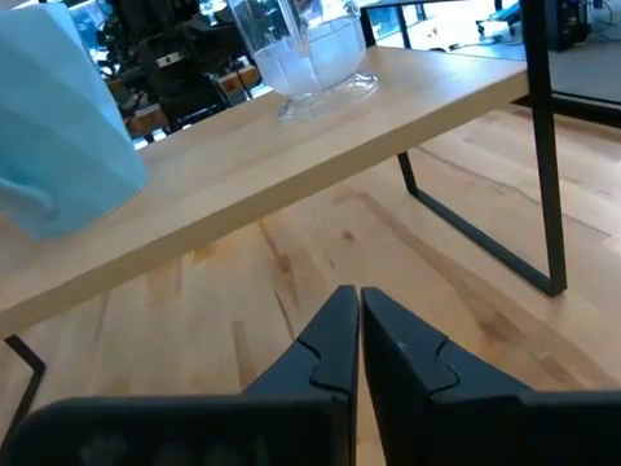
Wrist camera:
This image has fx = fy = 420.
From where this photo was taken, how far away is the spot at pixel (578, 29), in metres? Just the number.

3.18

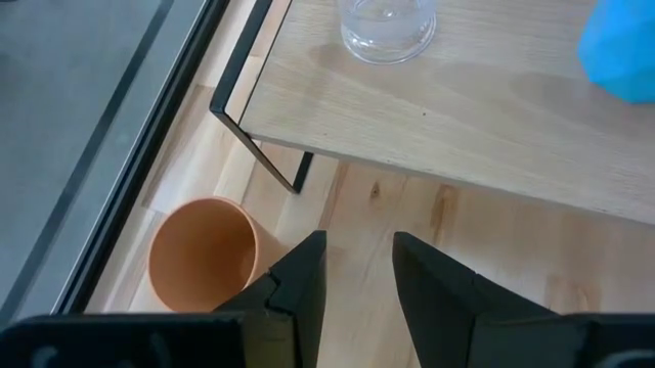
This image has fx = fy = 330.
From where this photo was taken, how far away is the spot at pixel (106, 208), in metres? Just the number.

0.39

